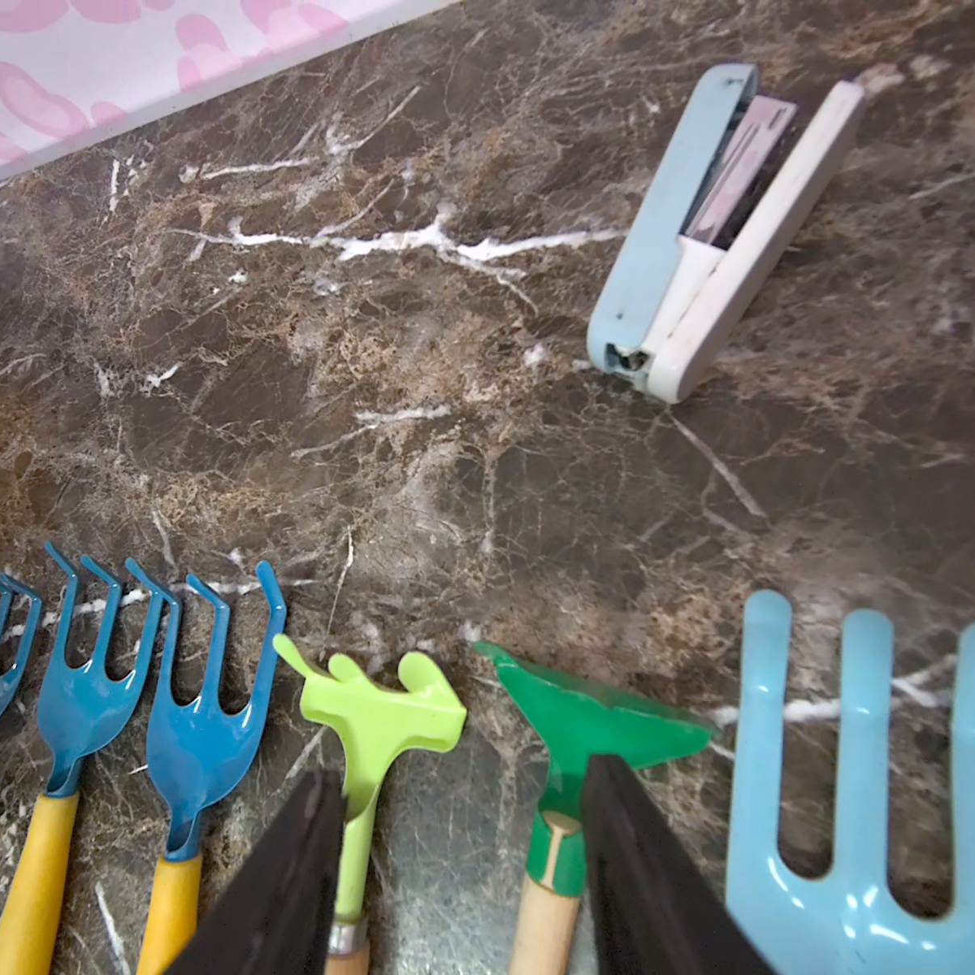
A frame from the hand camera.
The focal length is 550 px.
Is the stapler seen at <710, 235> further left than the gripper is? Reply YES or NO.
NO
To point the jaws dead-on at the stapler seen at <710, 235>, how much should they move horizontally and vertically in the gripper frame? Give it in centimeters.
To line the gripper up with the stapler seen at <710, 235> in its own frame, it should move 8.0 cm to the right and 7.7 cm up.
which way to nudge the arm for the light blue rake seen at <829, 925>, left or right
Should be right.
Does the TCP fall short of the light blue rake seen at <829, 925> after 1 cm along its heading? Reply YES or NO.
YES
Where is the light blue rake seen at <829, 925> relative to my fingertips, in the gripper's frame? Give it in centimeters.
The gripper should go 10.1 cm to the right, 8.1 cm down and 2.4 cm forward.
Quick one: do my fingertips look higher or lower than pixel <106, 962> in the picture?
In the picture, the fingertips appear higher than pixel <106, 962>.
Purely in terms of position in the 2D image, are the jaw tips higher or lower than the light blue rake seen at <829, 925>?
In the 2D image, the jaw tips appear higher than the light blue rake seen at <829, 925>.
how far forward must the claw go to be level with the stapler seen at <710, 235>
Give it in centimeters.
Around 13.4 cm to go.
